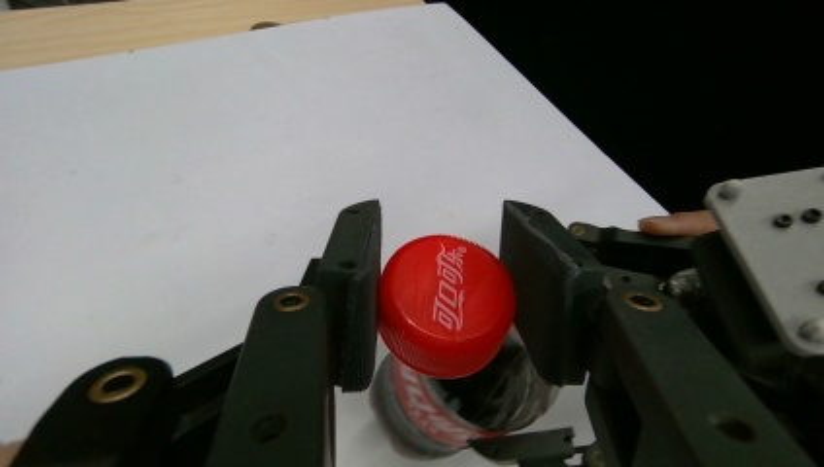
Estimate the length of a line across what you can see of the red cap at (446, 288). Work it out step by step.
Actual size ≈ 3.5 cm
Edge pixels: (446, 236), (446, 378)
Size in the image = 378 - 236 = 142 px
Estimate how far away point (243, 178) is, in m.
0.33
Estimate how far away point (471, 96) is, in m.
0.47
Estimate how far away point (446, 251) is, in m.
0.10
